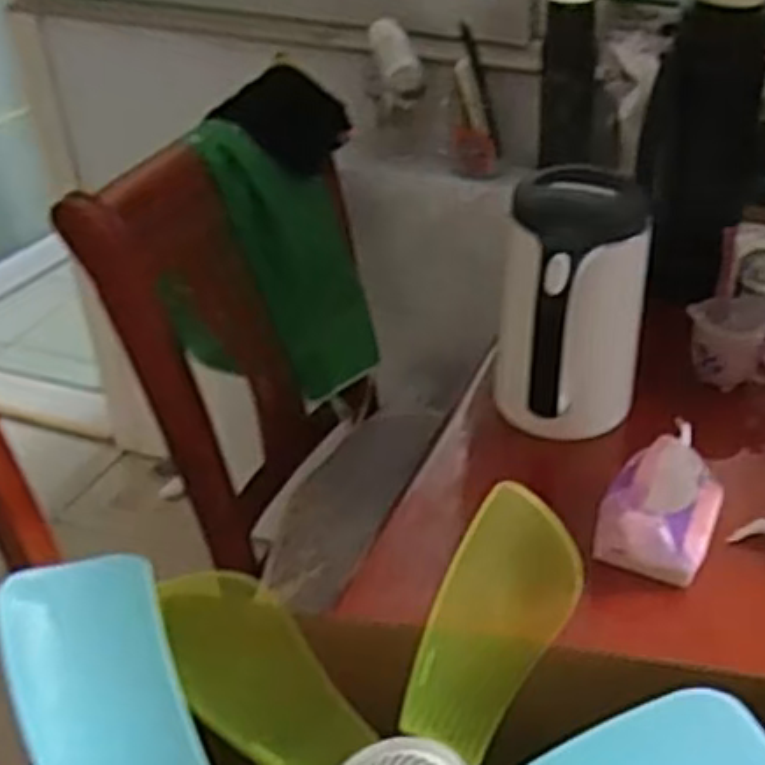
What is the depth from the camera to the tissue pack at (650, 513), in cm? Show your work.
Opposite edges: (687, 421), (636, 573)
Physical span across the line of sight ≈ 14.3 cm
Span in pixels = √((687 - 636)² + (573 - 421)²) = 160 px
Focal length ≈ 1020 px
Depth = focal length · physical span / span in pixels = 1020 · 14.3 / 160 = 91.2 cm
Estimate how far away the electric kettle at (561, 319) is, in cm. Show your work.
Opposite edges: (587, 164), (561, 441)
Physical span across the line of sight ≈ 26.9 cm
Span in pixels = √((587 - 561)² + (441 - 164)²) = 278 px
Depth = focal length · physical span / span in pixels = 1020 · 26.9 / 278 = 98.7 cm
